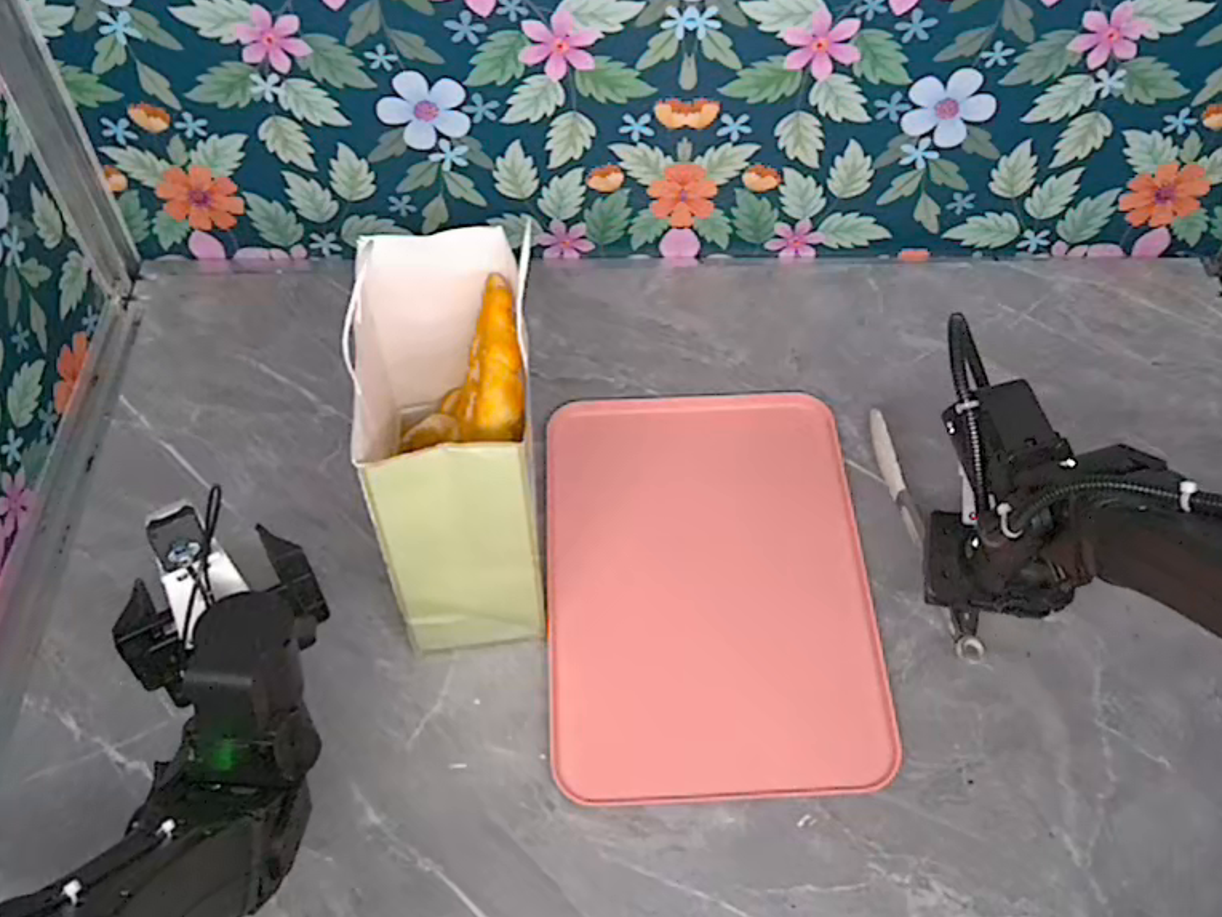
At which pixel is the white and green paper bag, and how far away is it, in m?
(458, 527), 0.834 m
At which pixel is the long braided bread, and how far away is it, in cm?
(488, 404), 89.3 cm
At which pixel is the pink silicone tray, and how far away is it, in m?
(715, 621), 0.972 m
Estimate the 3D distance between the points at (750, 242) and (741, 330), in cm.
11.2
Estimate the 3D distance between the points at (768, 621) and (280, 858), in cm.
44.2
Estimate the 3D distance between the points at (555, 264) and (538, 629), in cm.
44.6
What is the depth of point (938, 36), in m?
1.068
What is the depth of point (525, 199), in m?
1.208
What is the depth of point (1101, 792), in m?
0.890
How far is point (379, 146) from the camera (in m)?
1.158
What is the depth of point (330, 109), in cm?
112.2
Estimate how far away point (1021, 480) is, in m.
0.729
